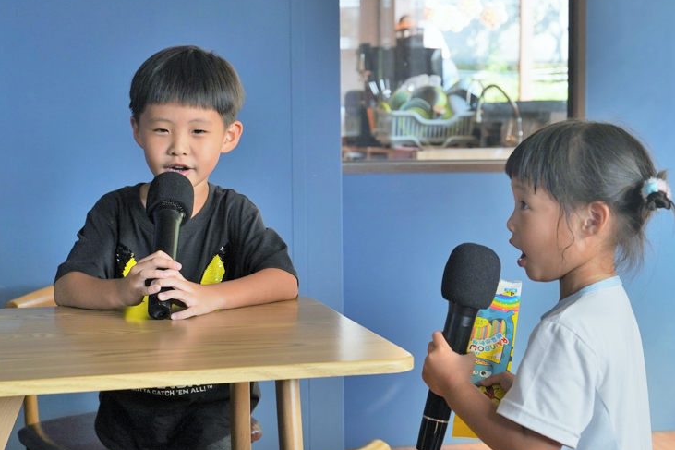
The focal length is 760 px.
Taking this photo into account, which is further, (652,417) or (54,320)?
(652,417)

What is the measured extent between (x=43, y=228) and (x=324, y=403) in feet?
3.03

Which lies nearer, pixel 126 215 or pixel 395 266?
pixel 126 215

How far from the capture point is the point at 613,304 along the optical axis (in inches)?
40.5

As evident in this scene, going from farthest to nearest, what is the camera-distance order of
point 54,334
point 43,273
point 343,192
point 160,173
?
point 343,192
point 43,273
point 160,173
point 54,334

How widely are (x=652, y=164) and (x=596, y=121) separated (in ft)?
0.34

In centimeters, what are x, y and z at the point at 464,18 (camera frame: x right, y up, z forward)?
(46, 75, 275)

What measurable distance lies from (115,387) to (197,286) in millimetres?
380

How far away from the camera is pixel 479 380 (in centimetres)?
112

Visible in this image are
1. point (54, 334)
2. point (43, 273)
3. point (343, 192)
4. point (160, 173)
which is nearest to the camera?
point (54, 334)

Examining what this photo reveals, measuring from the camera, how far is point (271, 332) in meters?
1.07

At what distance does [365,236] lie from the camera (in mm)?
2643

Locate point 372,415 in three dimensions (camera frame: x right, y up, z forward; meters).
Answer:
(0.12, -0.67, 2.70)

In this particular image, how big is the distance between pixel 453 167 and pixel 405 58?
435mm

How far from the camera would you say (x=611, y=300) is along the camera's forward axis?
1.03 metres

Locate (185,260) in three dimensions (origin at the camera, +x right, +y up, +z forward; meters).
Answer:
(-0.29, -0.07, 1.44)

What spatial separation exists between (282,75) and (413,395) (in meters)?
1.23

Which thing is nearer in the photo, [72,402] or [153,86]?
[153,86]

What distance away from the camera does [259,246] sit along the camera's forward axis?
1.43m

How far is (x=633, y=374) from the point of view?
1021 mm

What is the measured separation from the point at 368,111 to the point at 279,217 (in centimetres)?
70

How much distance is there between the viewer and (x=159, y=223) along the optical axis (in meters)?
1.19

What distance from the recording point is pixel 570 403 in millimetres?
937
